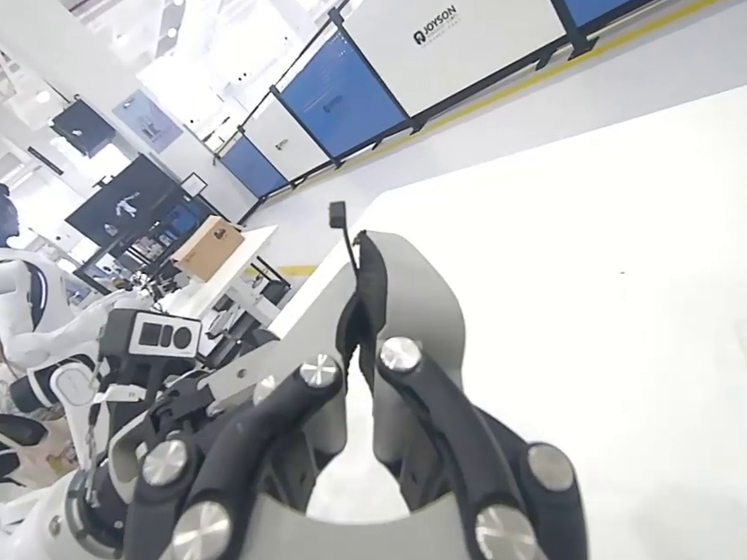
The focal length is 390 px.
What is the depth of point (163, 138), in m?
3.688
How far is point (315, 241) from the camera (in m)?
2.774
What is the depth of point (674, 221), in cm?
30.7
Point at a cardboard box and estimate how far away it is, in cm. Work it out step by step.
Pixel: (215, 241)
Edges: (186, 271), (233, 224)
Apparent size = √((233 − 186)² + (271 − 224)²) = 66 px
True size ≈ 27.7 cm
Distance from the camera = focal length × true size ÷ apparent size = 390 × 27.7 ÷ 66 = 163.7 cm
